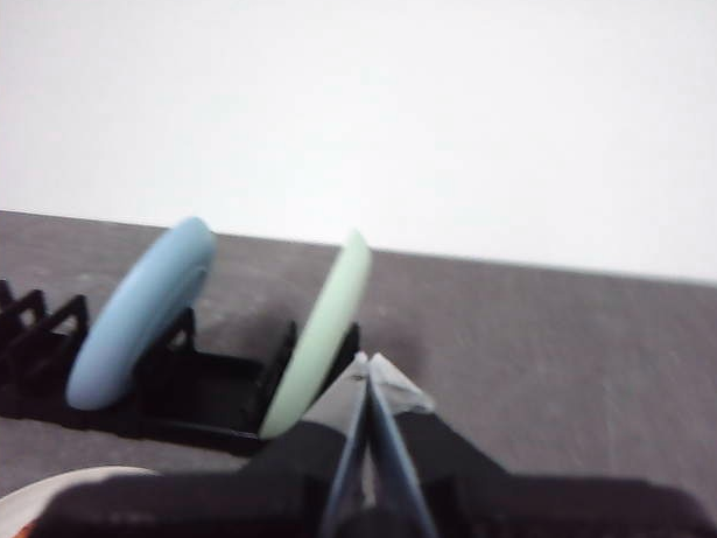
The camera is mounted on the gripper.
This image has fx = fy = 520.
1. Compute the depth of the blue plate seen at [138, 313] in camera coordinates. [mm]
405 mm
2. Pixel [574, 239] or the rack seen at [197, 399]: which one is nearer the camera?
the rack seen at [197, 399]
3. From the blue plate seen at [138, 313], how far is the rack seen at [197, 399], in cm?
15.2 cm
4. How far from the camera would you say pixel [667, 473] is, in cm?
45.7 cm
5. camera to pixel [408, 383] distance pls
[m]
0.131 m
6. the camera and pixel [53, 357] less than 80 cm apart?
yes
